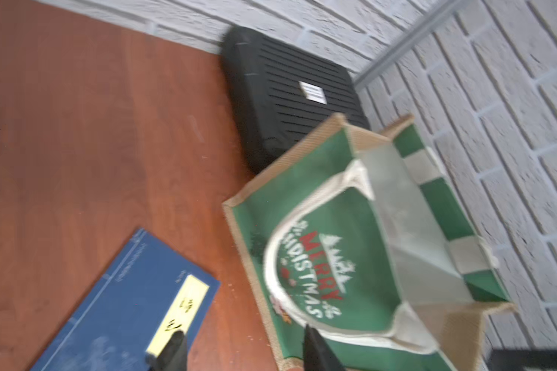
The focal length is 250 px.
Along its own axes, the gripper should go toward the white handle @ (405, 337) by 13.5 cm right and 11.2 cm down.
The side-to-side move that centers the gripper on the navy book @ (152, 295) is 11.8 cm left.
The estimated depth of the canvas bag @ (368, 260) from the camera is 24.2 cm.
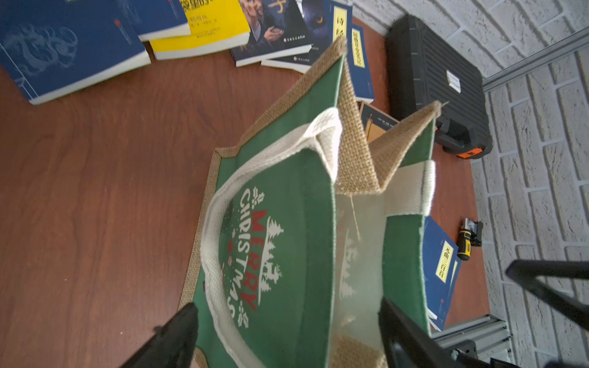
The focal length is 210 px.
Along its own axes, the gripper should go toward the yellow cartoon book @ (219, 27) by 10.4 cm left and 14.9 cm up.
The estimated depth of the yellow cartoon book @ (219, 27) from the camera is 30.4 cm.
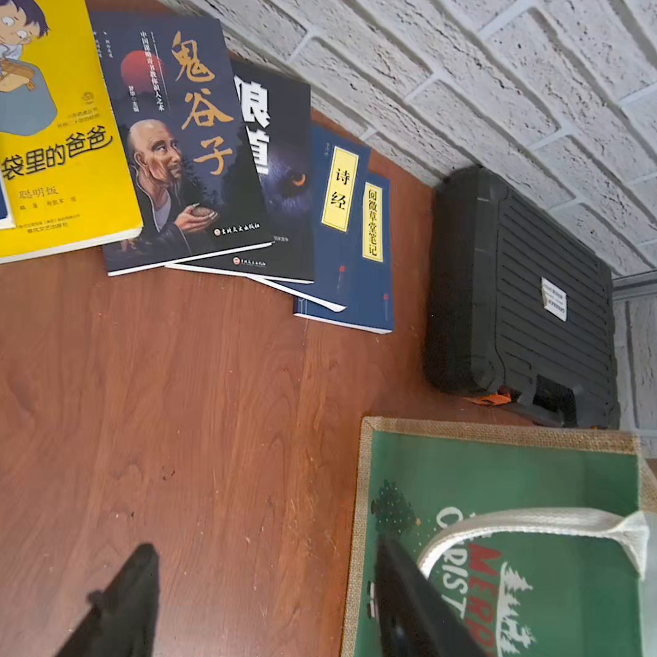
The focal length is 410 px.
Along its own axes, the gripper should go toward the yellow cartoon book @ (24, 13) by 19.1 cm left and 13.9 cm up.
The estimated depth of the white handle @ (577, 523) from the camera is 25.4 cm.
